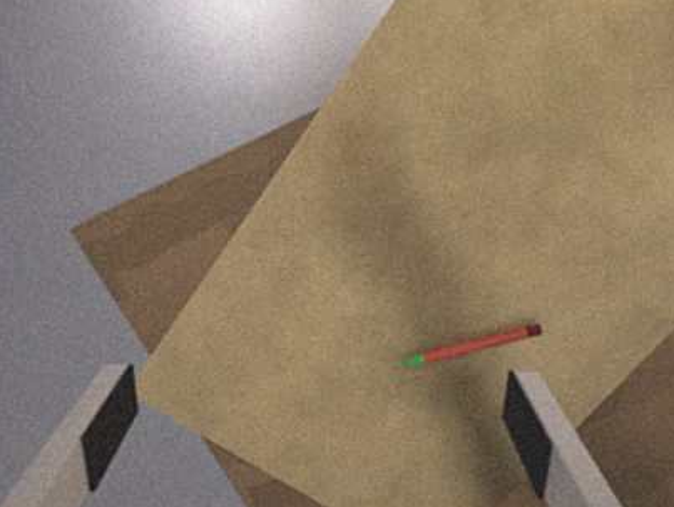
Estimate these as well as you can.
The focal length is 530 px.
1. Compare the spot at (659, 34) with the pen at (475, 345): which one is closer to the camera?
The spot at (659, 34).
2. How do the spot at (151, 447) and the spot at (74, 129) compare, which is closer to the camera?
The spot at (74, 129).
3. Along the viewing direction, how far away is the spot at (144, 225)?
About 33.7 centimetres.
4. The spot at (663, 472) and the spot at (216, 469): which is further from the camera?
The spot at (216, 469).
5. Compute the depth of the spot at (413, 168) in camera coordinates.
About 32.4 centimetres.
